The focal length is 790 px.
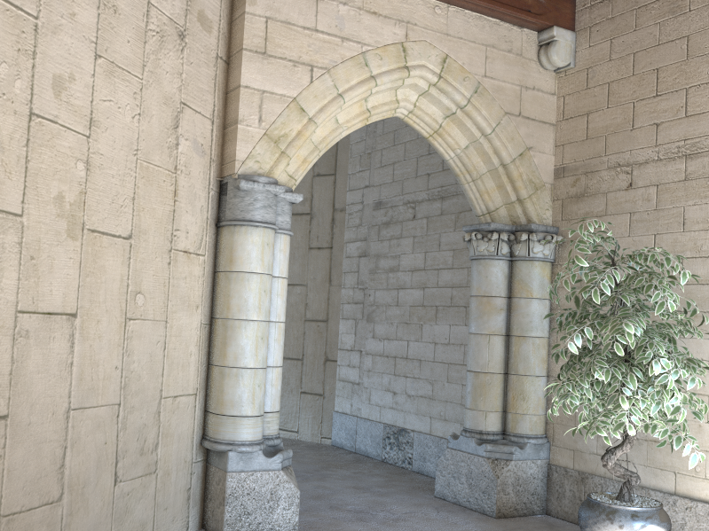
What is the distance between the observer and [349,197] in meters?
7.08

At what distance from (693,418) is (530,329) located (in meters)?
1.07

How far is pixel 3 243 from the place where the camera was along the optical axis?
2.52 meters

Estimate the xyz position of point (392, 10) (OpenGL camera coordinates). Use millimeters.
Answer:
(208, 1408, -4368)

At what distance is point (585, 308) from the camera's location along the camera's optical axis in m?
3.78

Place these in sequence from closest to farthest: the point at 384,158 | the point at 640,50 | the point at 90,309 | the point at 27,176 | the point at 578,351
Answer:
the point at 27,176 < the point at 90,309 < the point at 578,351 < the point at 640,50 < the point at 384,158

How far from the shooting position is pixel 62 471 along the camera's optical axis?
2.84 m

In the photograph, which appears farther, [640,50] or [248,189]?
[640,50]

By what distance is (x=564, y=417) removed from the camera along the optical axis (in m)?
4.70

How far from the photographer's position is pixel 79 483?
2.93 meters

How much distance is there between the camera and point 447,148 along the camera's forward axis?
4783 mm

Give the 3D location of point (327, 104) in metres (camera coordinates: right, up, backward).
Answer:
(-0.14, 0.85, -4.13)

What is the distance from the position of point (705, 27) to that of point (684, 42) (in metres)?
0.13

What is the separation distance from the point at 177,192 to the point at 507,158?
211cm

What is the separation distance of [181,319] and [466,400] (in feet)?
6.65

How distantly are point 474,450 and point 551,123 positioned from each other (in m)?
2.07

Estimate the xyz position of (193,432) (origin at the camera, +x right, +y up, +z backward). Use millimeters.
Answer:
(-783, -814, -3790)

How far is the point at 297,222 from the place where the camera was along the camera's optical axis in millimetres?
7365

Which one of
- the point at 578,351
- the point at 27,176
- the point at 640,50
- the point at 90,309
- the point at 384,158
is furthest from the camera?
the point at 384,158

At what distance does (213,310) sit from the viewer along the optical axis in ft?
12.8

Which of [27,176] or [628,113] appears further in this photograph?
[628,113]

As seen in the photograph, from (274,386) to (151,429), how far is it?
2.56 feet

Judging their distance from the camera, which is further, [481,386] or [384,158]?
[384,158]
